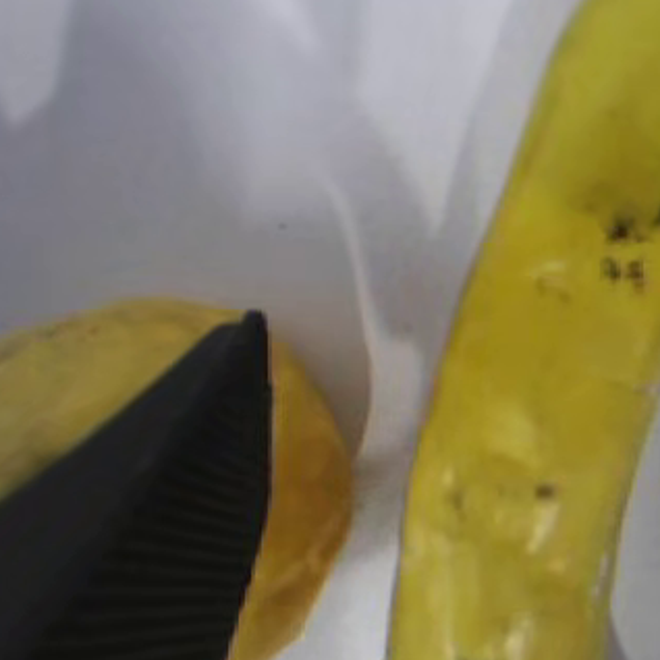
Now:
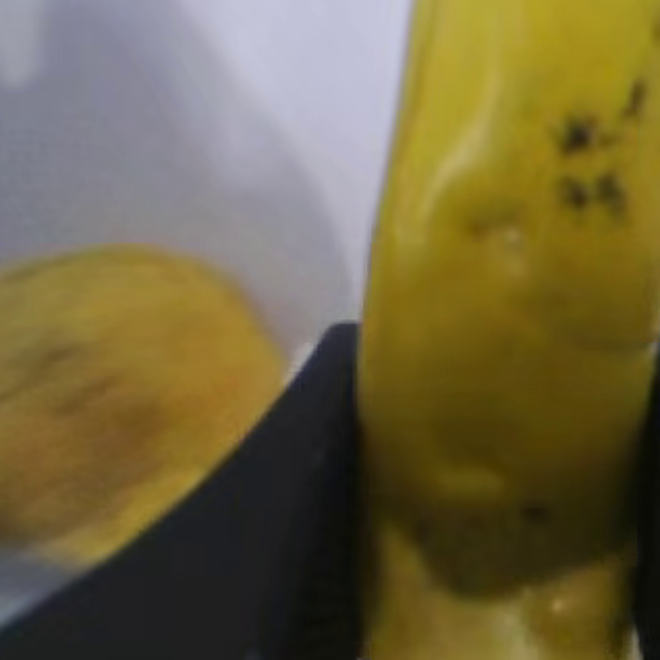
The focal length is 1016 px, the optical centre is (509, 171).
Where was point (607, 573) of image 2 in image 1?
moved
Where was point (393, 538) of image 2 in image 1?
moved
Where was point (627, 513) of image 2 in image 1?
on the gripper
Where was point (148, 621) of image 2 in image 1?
on the gripper
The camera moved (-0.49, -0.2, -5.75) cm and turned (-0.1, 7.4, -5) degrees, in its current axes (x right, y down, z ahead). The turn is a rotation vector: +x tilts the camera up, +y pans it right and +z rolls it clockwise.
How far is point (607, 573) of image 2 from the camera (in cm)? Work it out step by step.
Same point in image 1: it moved, so can't triangulate
Estimated depth ~ 10.0 cm
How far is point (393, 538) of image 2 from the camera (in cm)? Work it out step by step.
Same point in image 1: it moved, so can't triangulate
Estimated depth ~ 9.8 cm
